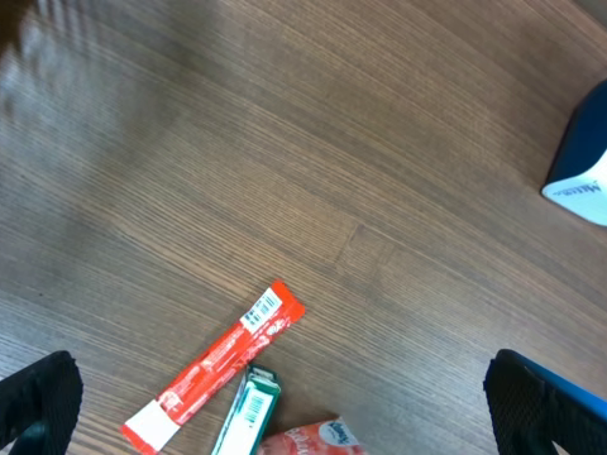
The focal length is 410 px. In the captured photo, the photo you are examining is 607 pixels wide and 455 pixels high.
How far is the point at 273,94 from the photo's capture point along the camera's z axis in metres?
0.317

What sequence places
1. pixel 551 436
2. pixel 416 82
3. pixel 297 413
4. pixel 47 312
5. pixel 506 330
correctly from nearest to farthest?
1. pixel 551 436
2. pixel 47 312
3. pixel 297 413
4. pixel 416 82
5. pixel 506 330

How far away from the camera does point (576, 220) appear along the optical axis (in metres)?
0.391

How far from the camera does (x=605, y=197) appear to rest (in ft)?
1.132

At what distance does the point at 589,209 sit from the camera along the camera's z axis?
37.0 cm

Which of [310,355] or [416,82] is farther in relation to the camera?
[416,82]

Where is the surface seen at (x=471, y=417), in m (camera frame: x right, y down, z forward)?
(0.147, 0.167, 0.364)

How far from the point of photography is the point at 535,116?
37.9cm

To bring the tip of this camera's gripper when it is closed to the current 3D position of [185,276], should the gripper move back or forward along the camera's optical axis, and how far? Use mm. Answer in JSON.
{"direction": "forward", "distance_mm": 205}

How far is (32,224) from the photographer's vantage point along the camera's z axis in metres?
0.273

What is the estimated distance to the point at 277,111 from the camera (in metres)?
0.318

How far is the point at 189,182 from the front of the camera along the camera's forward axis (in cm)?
30.1

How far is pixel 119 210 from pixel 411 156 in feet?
0.770

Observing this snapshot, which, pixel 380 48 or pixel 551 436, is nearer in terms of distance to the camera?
pixel 551 436

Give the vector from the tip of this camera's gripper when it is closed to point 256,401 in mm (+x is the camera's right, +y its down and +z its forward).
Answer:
(-27, 85, 184)

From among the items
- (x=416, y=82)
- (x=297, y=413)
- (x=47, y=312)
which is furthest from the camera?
(x=416, y=82)

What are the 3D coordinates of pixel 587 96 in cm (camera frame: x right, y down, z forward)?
(25.4, -11.7, 37.6)

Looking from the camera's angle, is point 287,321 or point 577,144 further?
point 577,144

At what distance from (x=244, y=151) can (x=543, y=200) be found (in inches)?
10.80

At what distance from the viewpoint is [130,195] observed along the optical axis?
0.290 metres

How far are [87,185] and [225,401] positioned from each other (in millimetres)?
189

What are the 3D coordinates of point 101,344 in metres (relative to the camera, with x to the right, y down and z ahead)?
(-0.144, 0.084, 0.286)

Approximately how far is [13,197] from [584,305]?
0.489 metres

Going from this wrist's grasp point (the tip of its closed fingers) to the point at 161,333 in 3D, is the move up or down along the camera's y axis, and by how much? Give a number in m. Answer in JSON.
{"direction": "down", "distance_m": 0.044}

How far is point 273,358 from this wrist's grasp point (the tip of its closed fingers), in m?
0.234

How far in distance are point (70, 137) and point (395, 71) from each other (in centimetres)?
25.6

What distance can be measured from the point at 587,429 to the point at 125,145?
0.296 m
